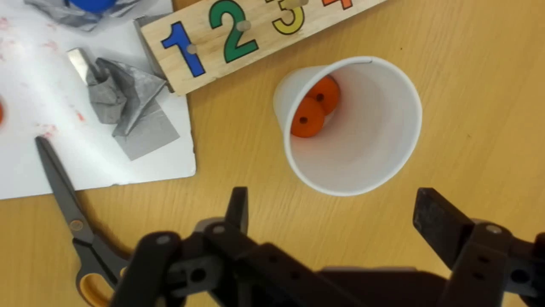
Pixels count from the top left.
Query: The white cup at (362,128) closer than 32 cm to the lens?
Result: Yes
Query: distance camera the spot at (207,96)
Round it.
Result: Roughly 27 cm
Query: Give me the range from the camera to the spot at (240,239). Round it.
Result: Roughly 11 cm
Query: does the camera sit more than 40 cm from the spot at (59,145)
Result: No
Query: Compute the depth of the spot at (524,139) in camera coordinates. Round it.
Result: Roughly 34 cm
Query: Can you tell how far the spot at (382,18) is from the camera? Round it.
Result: Roughly 27 cm
